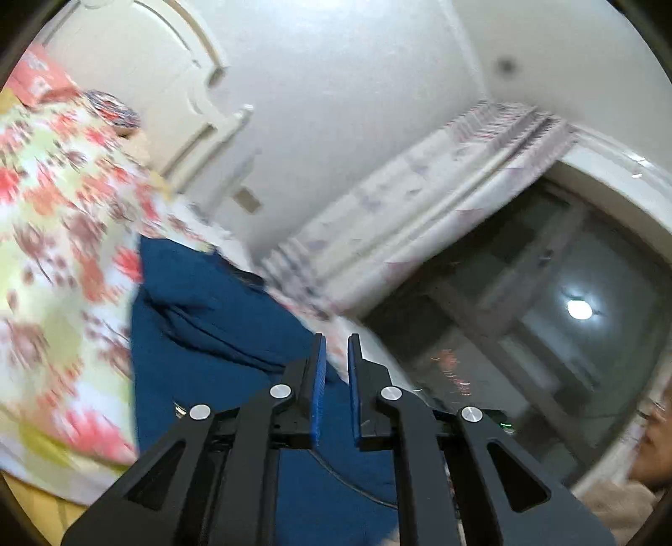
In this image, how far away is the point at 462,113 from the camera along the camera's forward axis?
157.7cm

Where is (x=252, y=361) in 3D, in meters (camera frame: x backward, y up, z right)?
(-0.343, -0.121, -0.122)

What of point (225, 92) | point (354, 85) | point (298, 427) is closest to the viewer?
point (298, 427)

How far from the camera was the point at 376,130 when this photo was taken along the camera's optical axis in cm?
142.9

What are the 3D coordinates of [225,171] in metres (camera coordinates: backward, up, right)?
(-1.201, 0.555, -0.594)

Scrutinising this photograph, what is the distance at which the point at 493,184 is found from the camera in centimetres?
99.6

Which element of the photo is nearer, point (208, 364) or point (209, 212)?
point (208, 364)

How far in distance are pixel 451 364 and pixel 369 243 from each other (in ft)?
2.48

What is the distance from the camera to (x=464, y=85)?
4.742ft

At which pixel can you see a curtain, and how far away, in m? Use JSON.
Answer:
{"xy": [420, 201], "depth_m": 1.171}

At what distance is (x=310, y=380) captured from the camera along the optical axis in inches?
3.46

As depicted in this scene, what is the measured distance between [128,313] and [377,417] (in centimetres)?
32.3

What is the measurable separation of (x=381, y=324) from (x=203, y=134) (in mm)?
1417

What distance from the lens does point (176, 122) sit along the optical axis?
902 millimetres

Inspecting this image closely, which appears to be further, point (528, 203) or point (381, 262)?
point (528, 203)

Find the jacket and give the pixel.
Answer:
[210,314]

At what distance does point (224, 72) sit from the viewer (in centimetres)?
89.1

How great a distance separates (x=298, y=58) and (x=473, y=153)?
1.08 metres

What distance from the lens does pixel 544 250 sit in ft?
3.69
